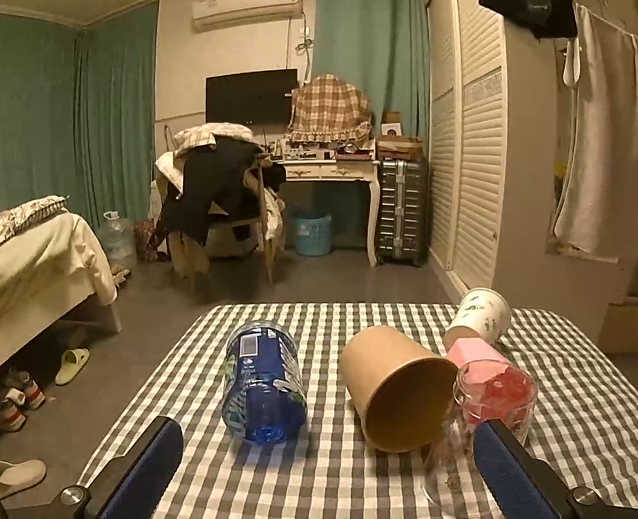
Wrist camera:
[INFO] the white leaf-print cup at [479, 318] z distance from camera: 1.2 ft
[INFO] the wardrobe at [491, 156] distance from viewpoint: 4.3 ft
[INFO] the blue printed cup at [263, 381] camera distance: 0.8 ft
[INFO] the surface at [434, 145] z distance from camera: 7.4 ft
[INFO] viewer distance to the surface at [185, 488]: 0.7 ft
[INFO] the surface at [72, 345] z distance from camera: 4.4 ft
